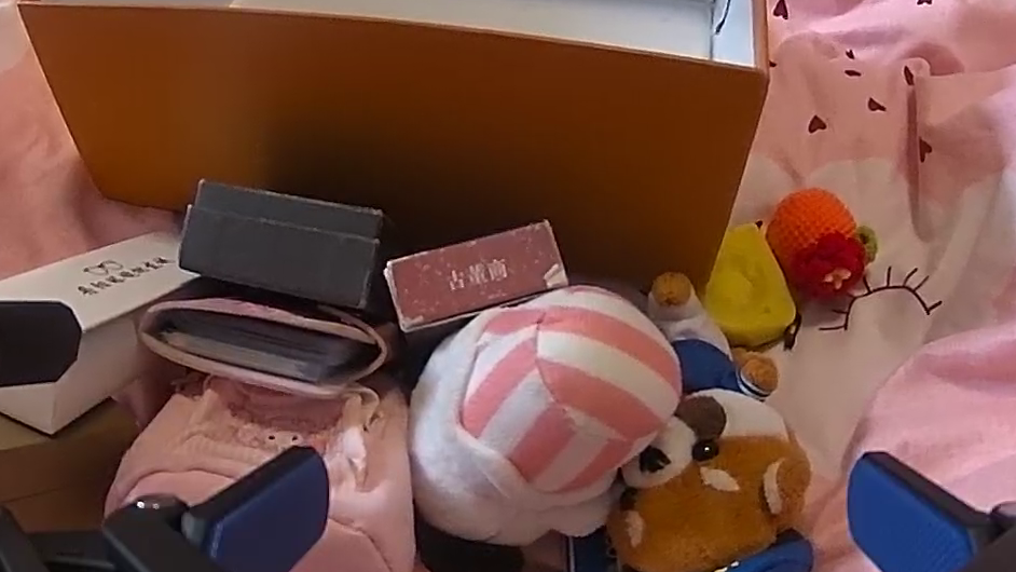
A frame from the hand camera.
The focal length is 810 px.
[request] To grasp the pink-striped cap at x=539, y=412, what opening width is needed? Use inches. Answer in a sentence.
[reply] The real width of the pink-striped cap at x=539, y=412 is roughly 2.3 in.
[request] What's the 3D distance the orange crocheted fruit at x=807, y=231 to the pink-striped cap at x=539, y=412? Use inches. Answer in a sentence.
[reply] The distance of the orange crocheted fruit at x=807, y=231 from the pink-striped cap at x=539, y=412 is about 7.0 in.
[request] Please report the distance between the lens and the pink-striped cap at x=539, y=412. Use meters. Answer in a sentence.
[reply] The camera sees the pink-striped cap at x=539, y=412 at a depth of 0.212 m.
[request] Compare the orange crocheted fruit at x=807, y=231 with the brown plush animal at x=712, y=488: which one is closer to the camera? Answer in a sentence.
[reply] Looking at the orange crocheted fruit at x=807, y=231 and the brown plush animal at x=712, y=488, the camera sits closer to the brown plush animal.
